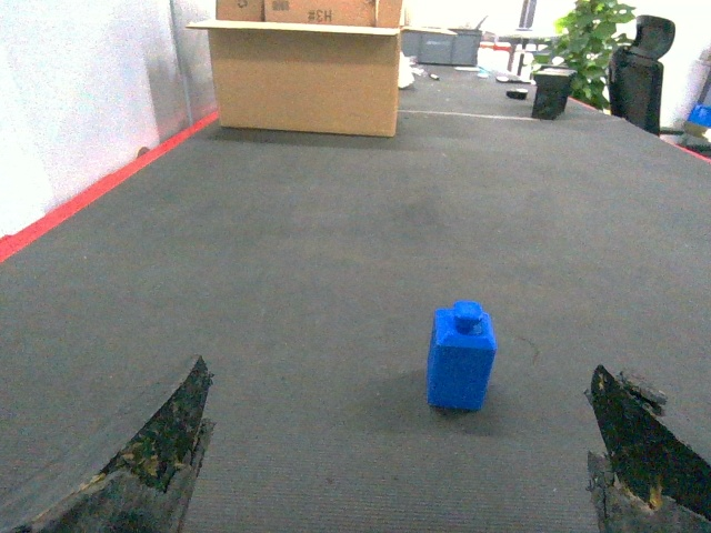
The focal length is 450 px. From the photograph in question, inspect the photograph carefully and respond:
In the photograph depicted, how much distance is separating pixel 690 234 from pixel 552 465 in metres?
0.57

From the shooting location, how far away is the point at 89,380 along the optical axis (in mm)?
394

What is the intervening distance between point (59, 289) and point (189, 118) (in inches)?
32.39

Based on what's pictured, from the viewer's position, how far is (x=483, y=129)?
1.28 meters

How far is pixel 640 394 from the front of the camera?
0.282 ft

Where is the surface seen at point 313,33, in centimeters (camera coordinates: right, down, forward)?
(-11.8, -56.3, 102.9)

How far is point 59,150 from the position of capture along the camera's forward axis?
721 mm

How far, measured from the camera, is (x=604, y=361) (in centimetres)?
43.7

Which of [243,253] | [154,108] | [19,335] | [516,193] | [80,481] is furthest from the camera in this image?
[154,108]

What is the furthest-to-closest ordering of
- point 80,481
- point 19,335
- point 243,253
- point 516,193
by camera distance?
point 516,193 > point 243,253 > point 19,335 > point 80,481

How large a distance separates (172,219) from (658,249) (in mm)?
729

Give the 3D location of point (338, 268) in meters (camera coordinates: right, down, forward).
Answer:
(-0.034, -0.012, 0.573)

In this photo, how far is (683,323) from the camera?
0.49m

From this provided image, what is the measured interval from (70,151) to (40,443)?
58.6 centimetres

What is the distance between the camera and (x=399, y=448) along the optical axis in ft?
1.13

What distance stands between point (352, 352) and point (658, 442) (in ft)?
1.20

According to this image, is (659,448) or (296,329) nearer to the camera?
(659,448)

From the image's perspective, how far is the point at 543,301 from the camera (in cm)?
52.5

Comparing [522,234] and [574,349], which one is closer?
[574,349]

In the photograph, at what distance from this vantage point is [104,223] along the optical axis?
2.180 ft

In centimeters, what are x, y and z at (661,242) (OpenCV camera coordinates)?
(45.3, -5.4, 68.3)

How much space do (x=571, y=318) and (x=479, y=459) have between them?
0.23m

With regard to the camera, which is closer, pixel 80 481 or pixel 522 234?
pixel 80 481
